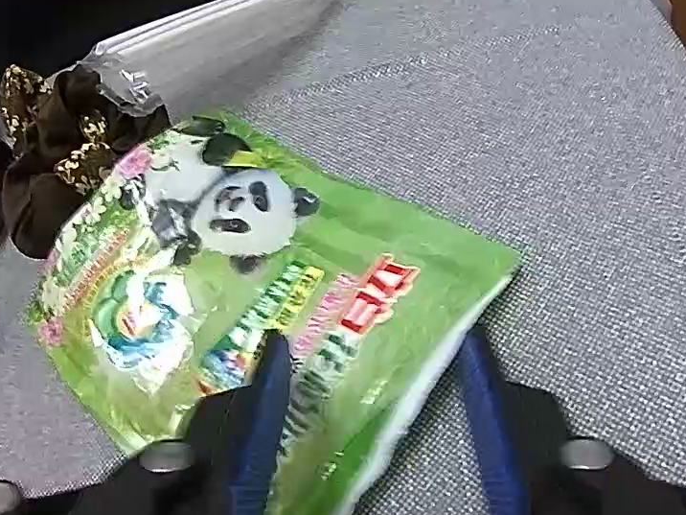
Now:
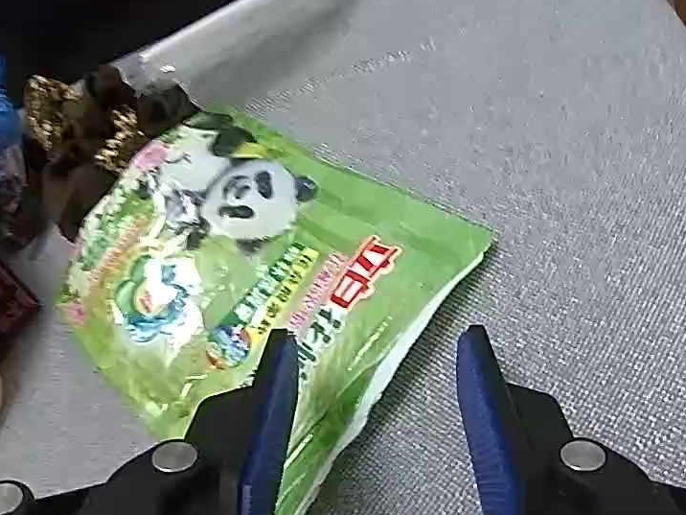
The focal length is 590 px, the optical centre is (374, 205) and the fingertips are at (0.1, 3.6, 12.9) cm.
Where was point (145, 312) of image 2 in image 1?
[127, 333]
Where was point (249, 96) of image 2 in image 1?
[230, 105]
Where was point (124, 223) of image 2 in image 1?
[104, 235]
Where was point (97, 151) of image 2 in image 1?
[58, 160]
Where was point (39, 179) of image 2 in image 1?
out of view
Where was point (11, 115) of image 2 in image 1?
out of view
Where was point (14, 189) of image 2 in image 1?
out of view
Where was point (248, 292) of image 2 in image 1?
[243, 314]
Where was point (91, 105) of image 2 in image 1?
[58, 108]
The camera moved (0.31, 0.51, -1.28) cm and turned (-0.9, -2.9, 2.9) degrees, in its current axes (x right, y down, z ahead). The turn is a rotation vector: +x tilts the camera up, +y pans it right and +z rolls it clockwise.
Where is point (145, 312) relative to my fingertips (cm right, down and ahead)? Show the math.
Match in image 1: (127, 333)
Lens distortion: too large to triangulate
Depth ≈ 16.2 cm
Right of the camera ≈ -6.7 cm
Down from the camera ≈ 3.1 cm
From the fingertips = (right, down, depth) - fingertips = (-6.7, 3.1, 16.2) - (0.1, 3.6, 12.9) = (-6.8, -0.5, 3.3) cm
Between the fingers? no
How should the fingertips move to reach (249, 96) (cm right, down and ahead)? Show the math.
Match in image 1: (230, 105)
Lens distortion: small
With the camera's turn undone = (230, 105) rotated by (0.9, 2.9, -2.9) degrees = (256, 103)
Disparity in x = 256 - 249 = 7 px, too small to triangulate
Depth ≈ 22.5 cm
Right of the camera ≈ -4.9 cm
Down from the camera ≈ -4.3 cm
From the fingertips = (right, down, depth) - fingertips = (-4.9, -4.3, 22.5) - (0.1, 3.6, 12.9) = (-5.0, -7.9, 9.6) cm
Between the fingers? no
